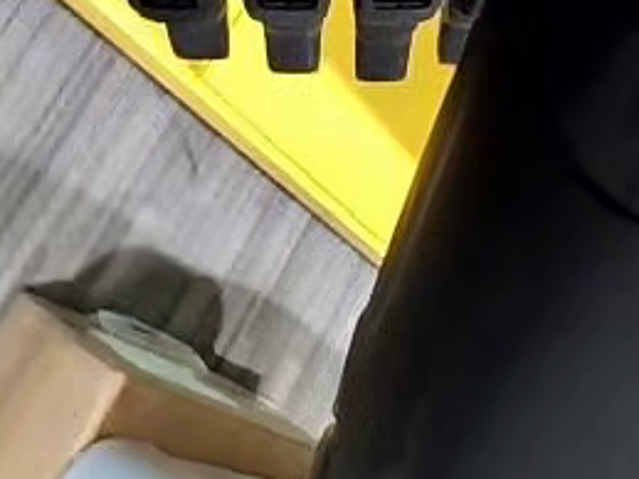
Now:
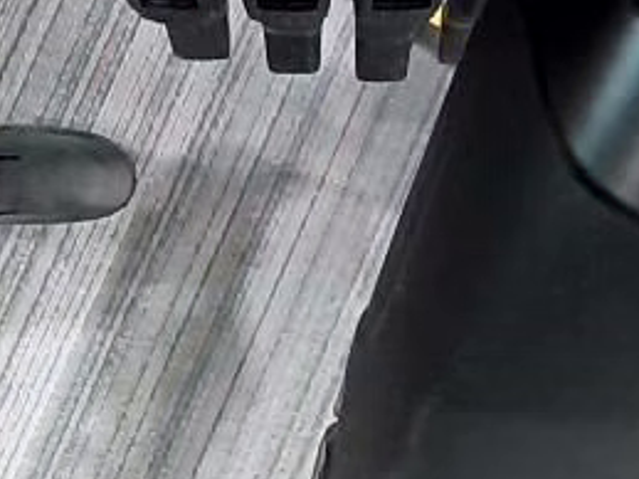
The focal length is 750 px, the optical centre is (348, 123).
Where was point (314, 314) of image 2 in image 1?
out of view
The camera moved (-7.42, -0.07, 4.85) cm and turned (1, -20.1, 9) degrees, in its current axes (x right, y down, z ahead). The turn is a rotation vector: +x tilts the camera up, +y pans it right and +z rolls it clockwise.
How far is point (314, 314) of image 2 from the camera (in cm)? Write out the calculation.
Match in image 1: out of view, so can't triangulate
Depth by eye: about 64.5 cm
